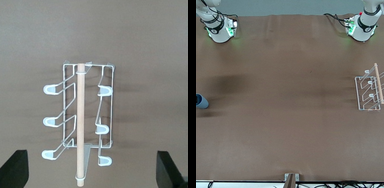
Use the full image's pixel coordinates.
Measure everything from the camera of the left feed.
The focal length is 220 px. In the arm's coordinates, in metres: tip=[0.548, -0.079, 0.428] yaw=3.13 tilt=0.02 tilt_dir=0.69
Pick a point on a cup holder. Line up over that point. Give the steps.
Cup holder: pixel (78, 124)
Spot straight below the gripper: (104, 88)
Error right in the picture ≈ -0.046 m
Error up in the picture ≈ -0.046 m
Picture right, in the arm's axes = (cos(yaw), sin(yaw)) = (cos(3.13), sin(3.13)) = (-1.000, 0.012)
Picture up, in the arm's axes = (-sin(yaw), cos(yaw)) = (-0.012, -1.000)
Move = error right × picture right + error up × picture up = -0.046 × (-1.000, 0.012) + (-0.046) × (-0.012, -1.000) = (0.047, 0.045) m
Target = tip + move = (0.548, -0.079) + (0.047, 0.045) = (0.595, -0.034) m
Length of the move = √(0.047² + 0.045²) = 0.065 m
Lined up before moving (within 0.02 m)? 0.065 ≥ 0.02, so no
